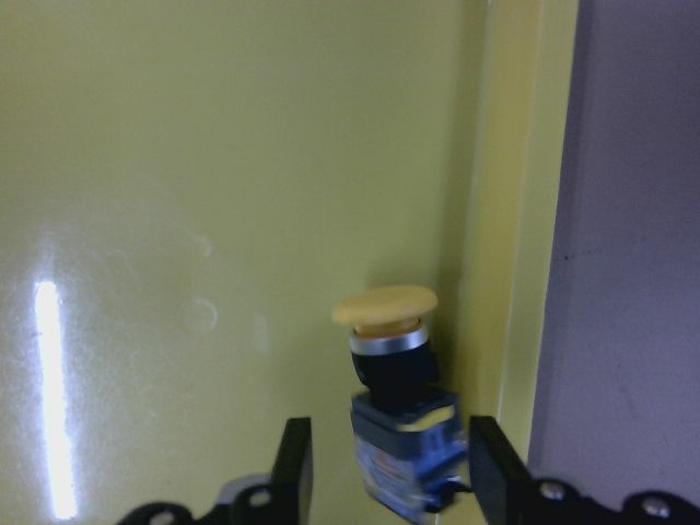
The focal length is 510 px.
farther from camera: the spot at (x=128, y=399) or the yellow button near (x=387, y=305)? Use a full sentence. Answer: Of the spot at (x=128, y=399) and the yellow button near (x=387, y=305), the one farther from the camera is the spot at (x=128, y=399).
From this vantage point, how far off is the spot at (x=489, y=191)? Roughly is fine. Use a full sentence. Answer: Looking through the camera, the spot at (x=489, y=191) is about 20 centimetres away.
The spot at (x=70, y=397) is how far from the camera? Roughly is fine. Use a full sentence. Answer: From the viewpoint of this photo, the spot at (x=70, y=397) is 21 centimetres away.
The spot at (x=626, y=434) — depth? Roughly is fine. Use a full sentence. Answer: Along the camera's viewing axis, the spot at (x=626, y=434) is 22 centimetres out.
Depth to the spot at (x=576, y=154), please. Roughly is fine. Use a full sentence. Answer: The camera is separated from the spot at (x=576, y=154) by 21 centimetres.
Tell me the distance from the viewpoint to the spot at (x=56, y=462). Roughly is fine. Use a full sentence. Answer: The spot at (x=56, y=462) has a depth from the camera of 21 centimetres.
